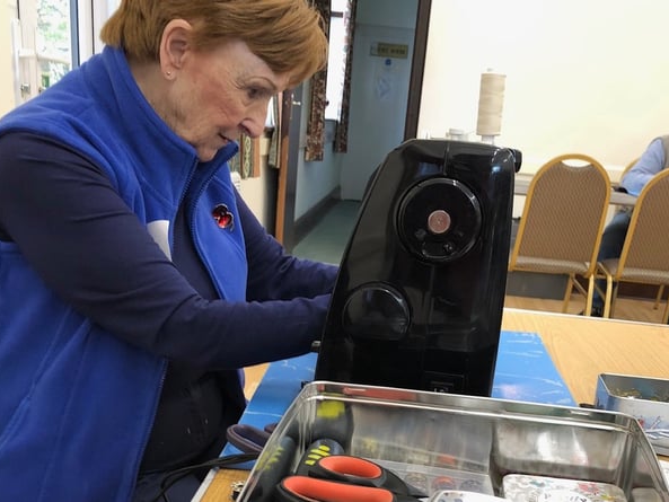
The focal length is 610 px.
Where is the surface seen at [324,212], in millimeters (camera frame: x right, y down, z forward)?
(-97, -366, 5871)

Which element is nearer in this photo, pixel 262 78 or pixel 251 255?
pixel 262 78

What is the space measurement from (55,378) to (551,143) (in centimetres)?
356

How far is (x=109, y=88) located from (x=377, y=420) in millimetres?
485

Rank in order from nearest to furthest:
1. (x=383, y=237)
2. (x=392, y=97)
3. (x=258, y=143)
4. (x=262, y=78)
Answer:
1. (x=383, y=237)
2. (x=262, y=78)
3. (x=258, y=143)
4. (x=392, y=97)

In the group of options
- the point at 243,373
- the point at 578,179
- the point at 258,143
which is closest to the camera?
the point at 243,373

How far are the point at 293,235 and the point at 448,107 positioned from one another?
132 centimetres

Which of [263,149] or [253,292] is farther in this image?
[263,149]

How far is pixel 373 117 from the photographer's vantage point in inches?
266

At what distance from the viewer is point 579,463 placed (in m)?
0.50

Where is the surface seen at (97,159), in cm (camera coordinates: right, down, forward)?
(-25, -10, 65)

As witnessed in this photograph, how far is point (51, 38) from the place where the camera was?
5.99ft

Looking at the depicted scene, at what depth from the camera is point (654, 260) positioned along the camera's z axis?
2.63 metres

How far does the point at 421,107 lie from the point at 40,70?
2541mm

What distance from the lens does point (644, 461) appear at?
0.46m

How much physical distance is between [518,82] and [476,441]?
351 centimetres

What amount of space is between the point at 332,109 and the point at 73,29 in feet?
13.8

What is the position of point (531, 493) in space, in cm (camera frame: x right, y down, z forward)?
(16, 19, 48)

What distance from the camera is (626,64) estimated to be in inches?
143

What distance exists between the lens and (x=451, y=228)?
1.96ft

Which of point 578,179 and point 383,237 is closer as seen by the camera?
point 383,237

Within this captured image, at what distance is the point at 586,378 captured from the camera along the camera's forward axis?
87 centimetres

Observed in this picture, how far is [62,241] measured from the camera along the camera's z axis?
2.02 ft
